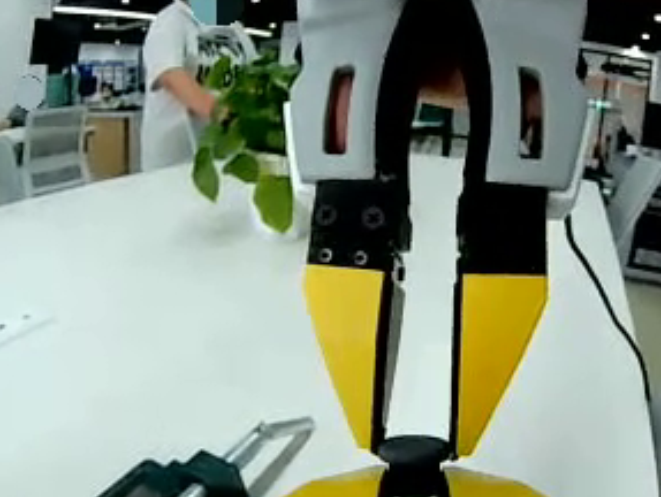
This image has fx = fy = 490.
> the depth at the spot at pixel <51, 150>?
249.0 cm
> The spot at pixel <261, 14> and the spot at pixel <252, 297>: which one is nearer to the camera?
the spot at pixel <252, 297>
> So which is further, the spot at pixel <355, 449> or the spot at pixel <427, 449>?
the spot at pixel <355, 449>
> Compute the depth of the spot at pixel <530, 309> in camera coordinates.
11.1 cm
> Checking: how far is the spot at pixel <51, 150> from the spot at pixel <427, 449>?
296.9 cm
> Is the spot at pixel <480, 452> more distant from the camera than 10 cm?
yes
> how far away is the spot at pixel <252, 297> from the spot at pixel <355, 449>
26.7 cm
